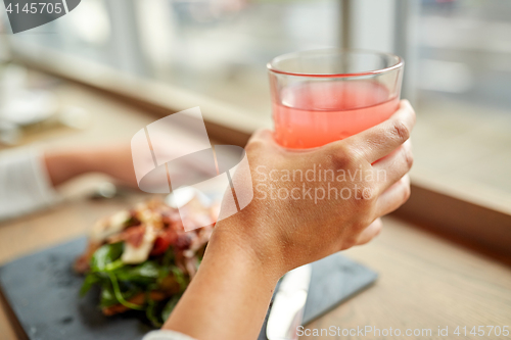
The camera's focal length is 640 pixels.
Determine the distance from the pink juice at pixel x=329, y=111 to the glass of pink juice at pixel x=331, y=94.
0.4 inches
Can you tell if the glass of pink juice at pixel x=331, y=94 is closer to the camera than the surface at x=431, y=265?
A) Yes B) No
A
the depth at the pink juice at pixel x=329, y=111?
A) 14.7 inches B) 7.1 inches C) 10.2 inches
A
